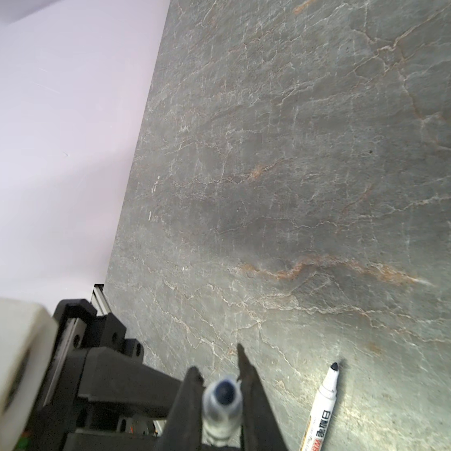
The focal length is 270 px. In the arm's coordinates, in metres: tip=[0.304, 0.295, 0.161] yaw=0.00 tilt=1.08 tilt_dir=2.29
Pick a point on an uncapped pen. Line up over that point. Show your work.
Uncapped pen: pixel (321, 408)
Going straight down, the gripper lands at: (216, 381)
Offset right in the image ≈ -0.045 m (as if seen from straight overhead; perspective puts the point's pixel right of the landing spot)
Offset up in the image ≈ -0.045 m
Image right, in the arm's axes = (cos(yaw), sin(yaw)) = (cos(0.00), sin(0.00)) = (1.000, 0.000)
Image up, in the arm's axes = (-sin(yaw), cos(yaw)) = (0.000, 1.000)
Move = offset right × image right + offset up × image up = -0.045 × (1.000, 0.000) + (-0.045) × (0.000, 1.000) = (-0.045, -0.045) m
Target = tip + move = (0.304, 0.295) + (-0.045, -0.045) = (0.259, 0.250) m
Length of the move = √((-0.045)² + (-0.045)²) = 0.064 m
Lined up before moving (within 0.02 m)? 0.064 ≥ 0.02, so no
